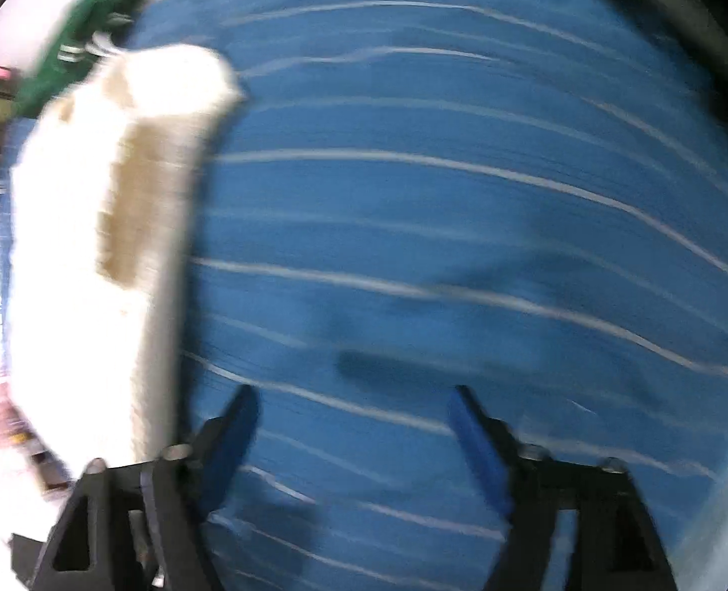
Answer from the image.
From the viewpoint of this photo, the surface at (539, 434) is 10.8 cm away.
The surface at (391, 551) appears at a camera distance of 12.5 cm.
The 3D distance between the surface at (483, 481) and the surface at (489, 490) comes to 0.5 cm.
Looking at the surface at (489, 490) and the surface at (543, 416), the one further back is the surface at (543, 416).
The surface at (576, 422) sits 10.4 cm from the camera.
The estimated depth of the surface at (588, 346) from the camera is 10.2 cm.
